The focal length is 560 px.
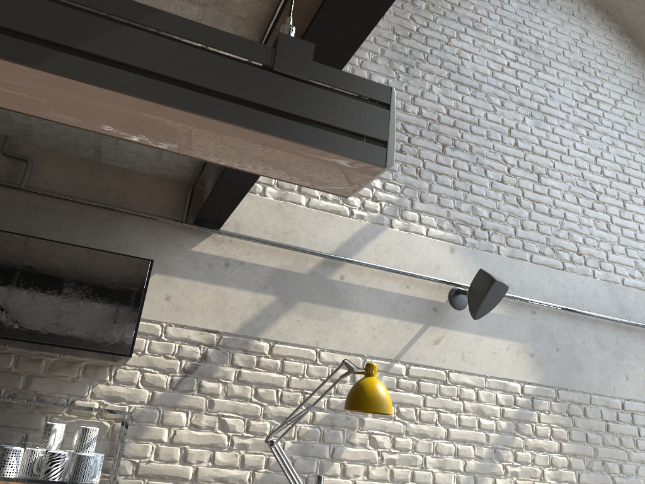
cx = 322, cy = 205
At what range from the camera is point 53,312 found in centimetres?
225

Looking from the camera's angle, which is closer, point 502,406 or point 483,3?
point 502,406

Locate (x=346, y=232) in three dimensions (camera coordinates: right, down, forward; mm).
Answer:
(140, 160, 3298)

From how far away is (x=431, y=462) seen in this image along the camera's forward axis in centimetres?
305

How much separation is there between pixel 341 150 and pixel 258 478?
8.11 feet

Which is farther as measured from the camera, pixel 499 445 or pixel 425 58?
pixel 425 58

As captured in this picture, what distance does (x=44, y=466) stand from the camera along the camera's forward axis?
2.19m

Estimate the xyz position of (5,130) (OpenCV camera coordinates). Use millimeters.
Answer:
(-1518, -359, 2668)

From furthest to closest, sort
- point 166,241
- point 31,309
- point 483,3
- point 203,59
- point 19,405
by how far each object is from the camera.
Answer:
1. point 483,3
2. point 166,241
3. point 19,405
4. point 31,309
5. point 203,59

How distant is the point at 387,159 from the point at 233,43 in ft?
0.77

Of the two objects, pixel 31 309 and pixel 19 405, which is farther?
pixel 19 405

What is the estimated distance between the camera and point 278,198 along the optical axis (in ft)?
10.5

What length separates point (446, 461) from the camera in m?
3.09

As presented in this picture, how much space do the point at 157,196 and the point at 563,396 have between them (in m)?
2.75

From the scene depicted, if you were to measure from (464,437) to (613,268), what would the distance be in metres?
1.78

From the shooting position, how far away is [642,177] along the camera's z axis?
446 centimetres

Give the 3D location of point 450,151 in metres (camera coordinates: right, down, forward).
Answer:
(0.87, -0.37, 3.80)

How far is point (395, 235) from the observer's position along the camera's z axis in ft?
11.2

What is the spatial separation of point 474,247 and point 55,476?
2.61m

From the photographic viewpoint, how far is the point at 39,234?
2670mm

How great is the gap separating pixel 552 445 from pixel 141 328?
251 centimetres

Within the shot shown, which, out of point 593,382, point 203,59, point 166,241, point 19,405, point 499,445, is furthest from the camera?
point 593,382

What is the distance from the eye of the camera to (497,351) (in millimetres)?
3435
